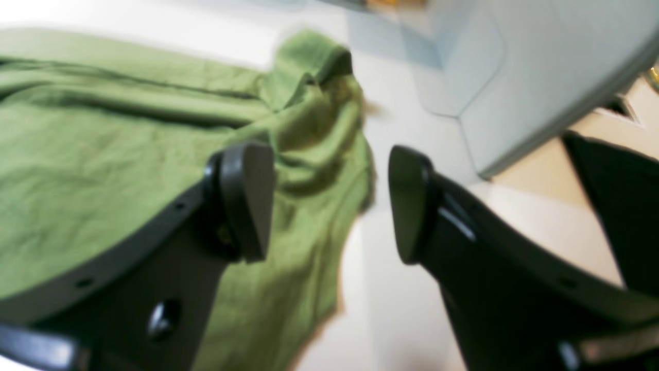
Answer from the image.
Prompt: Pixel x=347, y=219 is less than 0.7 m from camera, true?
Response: Yes.

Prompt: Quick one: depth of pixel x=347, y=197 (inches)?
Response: 11.8 in.

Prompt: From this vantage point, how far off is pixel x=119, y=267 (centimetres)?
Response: 5.7 cm.

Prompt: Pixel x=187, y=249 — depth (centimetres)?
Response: 7.4 cm.

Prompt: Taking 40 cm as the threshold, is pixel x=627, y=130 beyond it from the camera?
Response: Yes.

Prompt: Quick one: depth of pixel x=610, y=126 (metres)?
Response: 0.553 m.

